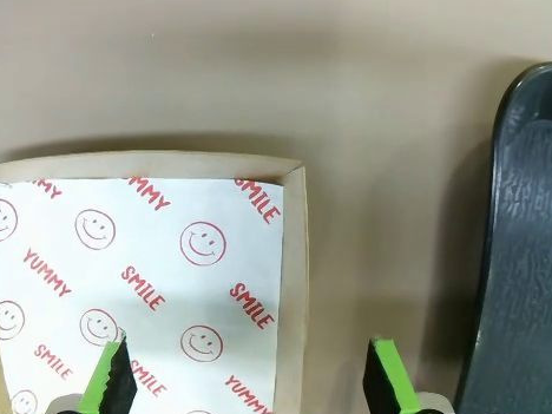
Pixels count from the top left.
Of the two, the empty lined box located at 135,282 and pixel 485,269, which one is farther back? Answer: The empty lined box located at 135,282 is farther.
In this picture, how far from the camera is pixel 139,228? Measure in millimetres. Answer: Approximately 160 mm.
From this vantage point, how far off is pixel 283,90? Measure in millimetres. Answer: 152 mm, roughly.
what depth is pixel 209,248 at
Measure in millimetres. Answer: Depth: 162 mm.
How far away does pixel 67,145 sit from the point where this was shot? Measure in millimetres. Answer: I'd estimate 156 mm.
